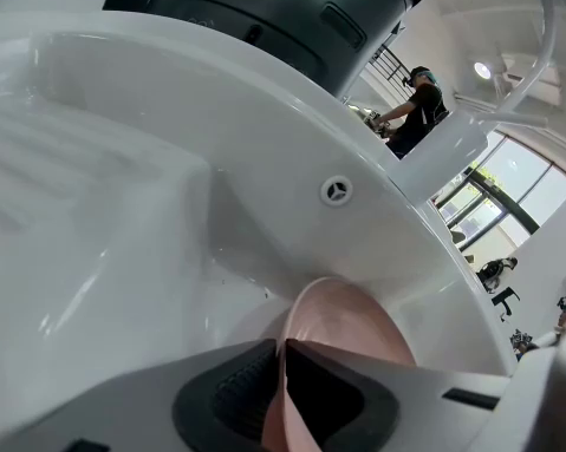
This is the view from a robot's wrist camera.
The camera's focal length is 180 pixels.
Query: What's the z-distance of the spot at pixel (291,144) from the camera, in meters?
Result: I'd say 0.128 meters.
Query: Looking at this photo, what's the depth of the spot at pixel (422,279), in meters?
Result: 0.233 meters.
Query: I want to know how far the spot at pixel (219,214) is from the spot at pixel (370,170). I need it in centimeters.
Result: Close to 13.2 centimeters.
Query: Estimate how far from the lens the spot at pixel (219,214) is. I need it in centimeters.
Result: That's 14.3 centimeters.
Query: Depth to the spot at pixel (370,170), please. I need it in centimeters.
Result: 14.4 centimeters, roughly.
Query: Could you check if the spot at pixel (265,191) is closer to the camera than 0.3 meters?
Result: Yes.
